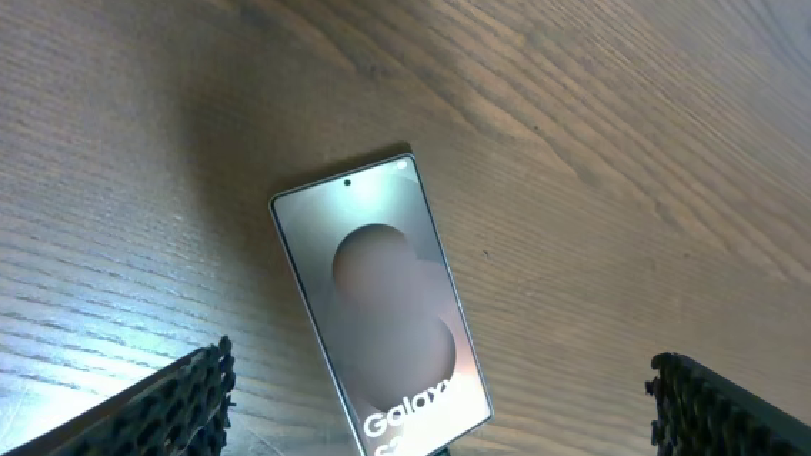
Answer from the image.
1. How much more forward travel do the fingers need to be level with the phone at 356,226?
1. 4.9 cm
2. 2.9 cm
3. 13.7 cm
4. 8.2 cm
3
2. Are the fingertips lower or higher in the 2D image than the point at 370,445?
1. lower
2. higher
2
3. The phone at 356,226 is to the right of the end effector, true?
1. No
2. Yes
1
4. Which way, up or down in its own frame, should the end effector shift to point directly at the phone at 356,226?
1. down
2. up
1
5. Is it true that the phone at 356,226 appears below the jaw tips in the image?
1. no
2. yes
1
